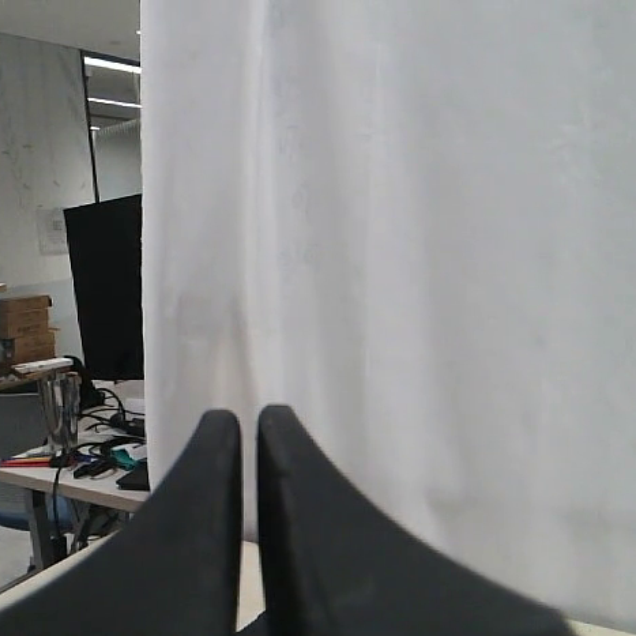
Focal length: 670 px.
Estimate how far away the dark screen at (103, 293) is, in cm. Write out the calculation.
Actual size ≈ 40.1 cm
Edge pixels: (102, 202), (105, 379)
Size in the image = √((105 - 102)² + (379 - 202)²) = 177 px
Depth = focal length · actual size / size in the image = 670 · 40.1 / 177 = 151.8 cm
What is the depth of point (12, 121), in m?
5.969
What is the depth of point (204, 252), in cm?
97.6
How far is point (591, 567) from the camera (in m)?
0.723
